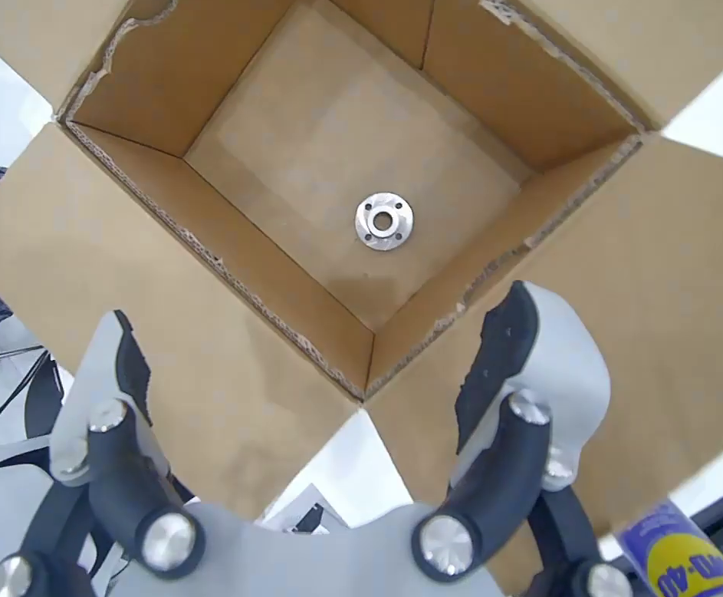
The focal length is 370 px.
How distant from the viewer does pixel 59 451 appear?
7.4 cm

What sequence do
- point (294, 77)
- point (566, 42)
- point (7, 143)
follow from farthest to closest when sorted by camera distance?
point (7, 143) > point (294, 77) > point (566, 42)

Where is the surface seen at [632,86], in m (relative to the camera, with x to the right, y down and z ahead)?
(0.140, -0.109, 0.189)

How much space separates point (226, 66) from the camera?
328mm

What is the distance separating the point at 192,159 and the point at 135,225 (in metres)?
0.180

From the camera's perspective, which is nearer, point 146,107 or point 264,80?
point 146,107

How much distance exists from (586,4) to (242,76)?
1.011 feet

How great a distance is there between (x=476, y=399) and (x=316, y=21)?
0.393 meters

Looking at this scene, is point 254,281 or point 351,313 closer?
point 254,281

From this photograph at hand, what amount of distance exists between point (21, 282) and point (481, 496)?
30.8 centimetres

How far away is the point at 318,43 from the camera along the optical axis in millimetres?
346

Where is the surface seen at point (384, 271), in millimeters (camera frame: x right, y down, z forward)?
(21, -28, 382)

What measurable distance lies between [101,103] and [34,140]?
5.3 cm

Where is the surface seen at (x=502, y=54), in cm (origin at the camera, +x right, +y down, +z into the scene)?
(8.9, -15.4, 23.0)

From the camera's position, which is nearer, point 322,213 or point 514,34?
point 514,34

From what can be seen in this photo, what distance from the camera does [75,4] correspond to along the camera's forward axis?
0.681 feet

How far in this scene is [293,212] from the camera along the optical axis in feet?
1.249

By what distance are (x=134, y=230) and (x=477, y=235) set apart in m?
0.298

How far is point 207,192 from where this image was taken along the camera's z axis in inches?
13.88

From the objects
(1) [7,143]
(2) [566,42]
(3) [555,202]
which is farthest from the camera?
(1) [7,143]

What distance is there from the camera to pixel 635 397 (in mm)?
159

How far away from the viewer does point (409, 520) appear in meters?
0.064

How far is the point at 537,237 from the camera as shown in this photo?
22.4 cm
